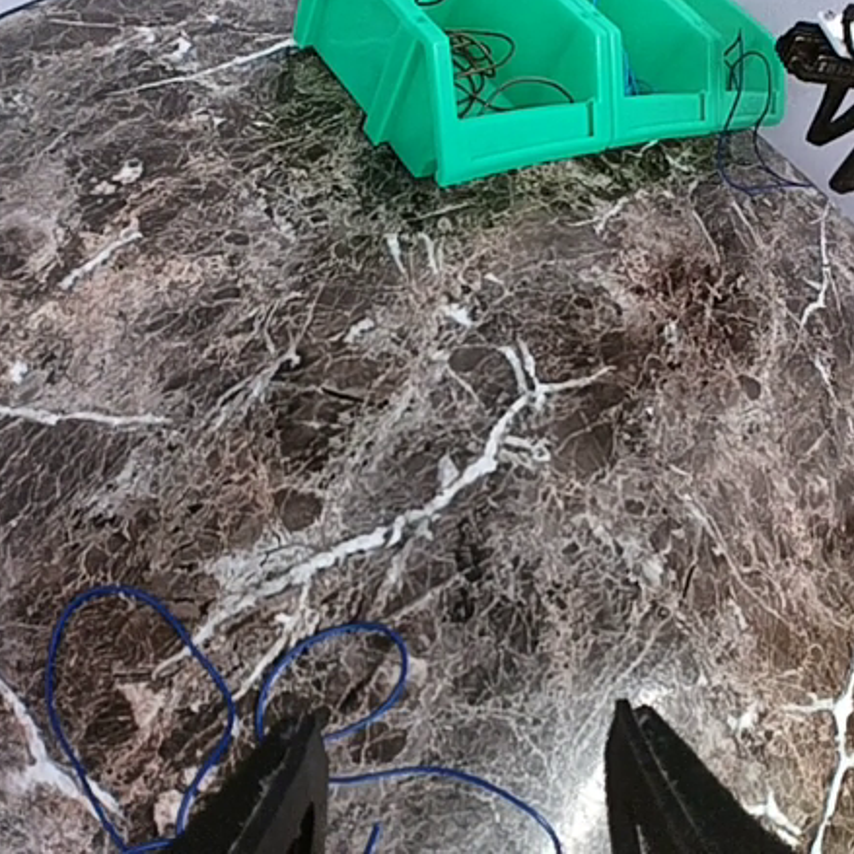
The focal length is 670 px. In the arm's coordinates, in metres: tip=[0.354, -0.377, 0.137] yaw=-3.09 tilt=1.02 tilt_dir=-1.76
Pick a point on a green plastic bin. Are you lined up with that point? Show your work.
Green plastic bin: pixel (384, 45)
Spot straight below the gripper: (332, 750)
Gap right in the picture ≈ -0.012 m (measured parallel to the ground, though from here the point appears right of the landing spot)
Gap up in the picture ≈ 0.296 m
Picture right, in the arm's axes = (cos(yaw), sin(yaw)) = (cos(-3.09), sin(-3.09)) = (-0.999, -0.052)
Picture up, in the arm's axes = (-sin(yaw), cos(yaw)) = (0.052, -0.999)
Move = gap right · picture right + gap up · picture up = -0.012 · (-0.999, -0.052) + 0.296 · (0.052, -0.999) = (0.027, -0.295) m
Target = tip + move = (0.354, -0.377) + (0.027, -0.295) = (0.381, -0.672) m
Length of the move = √(0.027² + (-0.295)²) = 0.296 m
Lined up (within 0.02 m)? 0.296 ≥ 0.02, so no
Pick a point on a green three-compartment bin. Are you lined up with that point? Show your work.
Green three-compartment bin: pixel (613, 47)
Spot straight below the gripper: (332, 750)
Gap right in the picture ≈ 0.108 m
Gap up in the picture ≈ 0.325 m
Picture right, in the arm's axes = (cos(yaw), sin(yaw)) = (cos(-3.09), sin(-3.09)) = (-0.999, -0.052)
Picture up, in the arm's axes = (-sin(yaw), cos(yaw)) = (0.052, -0.999)
Move = gap right · picture right + gap up · picture up = 0.108 · (-0.999, -0.052) + 0.325 · (0.052, -0.999) = (-0.091, -0.330) m
Target = tip + move = (0.354, -0.377) + (-0.091, -0.330) = (0.263, -0.707) m
Length of the move = √((-0.091)² + (-0.330)²) = 0.342 m
Lined up (within 0.02 m)? 0.342 ≥ 0.02, so no
